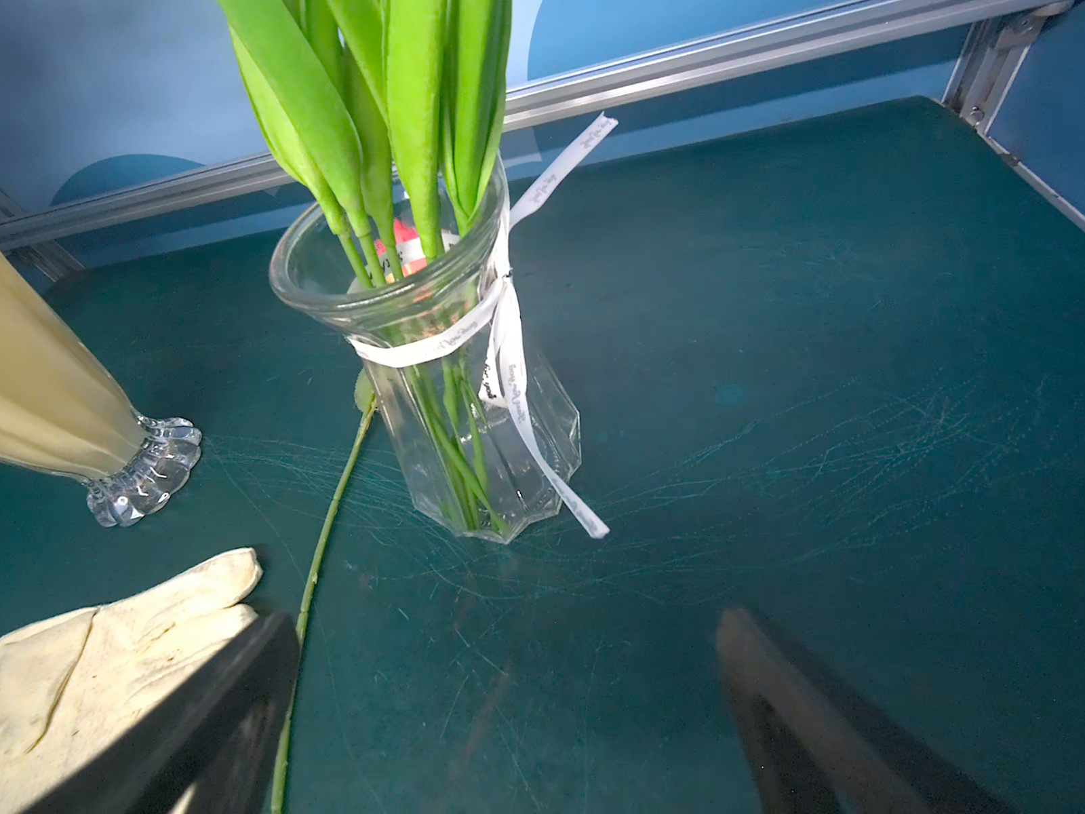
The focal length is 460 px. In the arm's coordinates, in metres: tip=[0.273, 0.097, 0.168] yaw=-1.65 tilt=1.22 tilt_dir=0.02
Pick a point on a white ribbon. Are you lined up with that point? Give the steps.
White ribbon: pixel (505, 382)
Where the gripper would land, going straight down: (588, 751)
Gap right in the image ≈ -0.009 m
Gap up in the image ≈ 0.108 m
Image right, in the arm's axes = (cos(yaw), sin(yaw)) = (cos(-1.65), sin(-1.65)) = (-0.079, -0.997)
Image up, in the arm's axes = (-sin(yaw), cos(yaw)) = (0.997, -0.079)
Move = gap right × image right + gap up × image up = -0.009 × (-0.079, -0.997) + 0.108 × (0.997, -0.079) = (0.108, 0.000) m
Goal = tip + move = (0.273, 0.097) + (0.108, 0.000) = (0.381, 0.097) m
Distance to move = √(0.108² + 0.000²) = 0.108 m
Lined up (within 0.02 m)? 0.108 ≥ 0.02, so no
